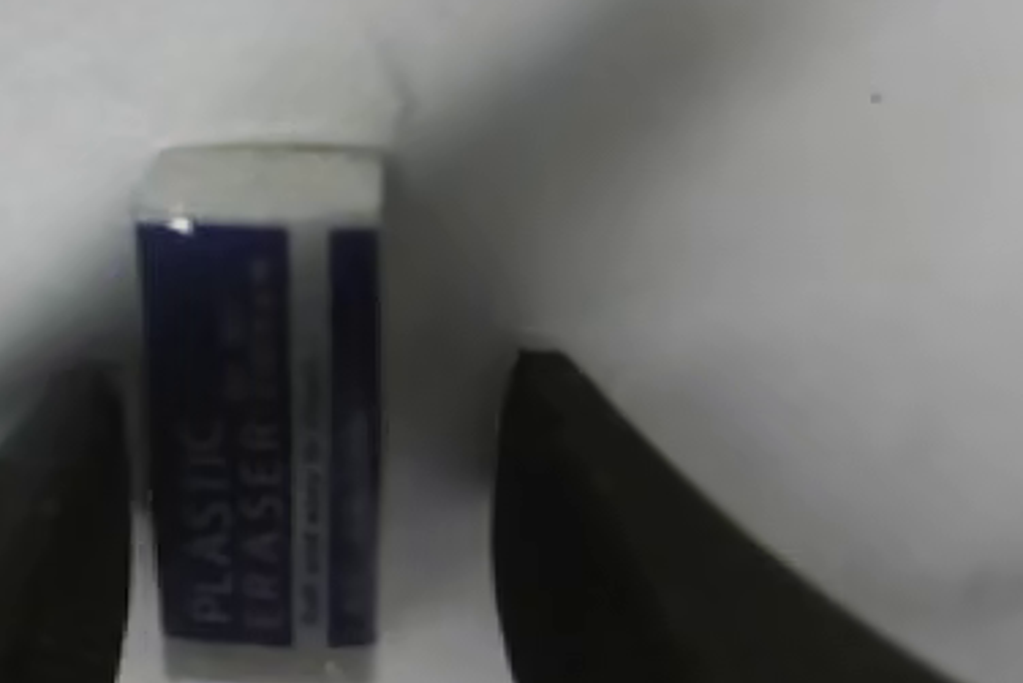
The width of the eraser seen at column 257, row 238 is 2.0 centimetres.
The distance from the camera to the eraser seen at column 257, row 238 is 10.6 centimetres.
